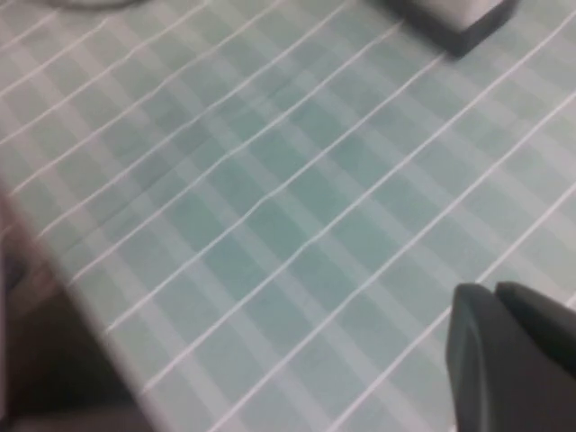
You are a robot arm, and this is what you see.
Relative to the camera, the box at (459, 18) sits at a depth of 34.8 cm.
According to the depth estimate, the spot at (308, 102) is 34.8 cm from the camera.
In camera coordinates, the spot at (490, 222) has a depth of 30.3 cm.
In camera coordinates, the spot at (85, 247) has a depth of 31.6 cm.
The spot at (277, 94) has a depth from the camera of 35.3 cm.
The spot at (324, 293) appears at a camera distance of 29.1 cm.
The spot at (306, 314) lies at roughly 28.7 cm from the camera.
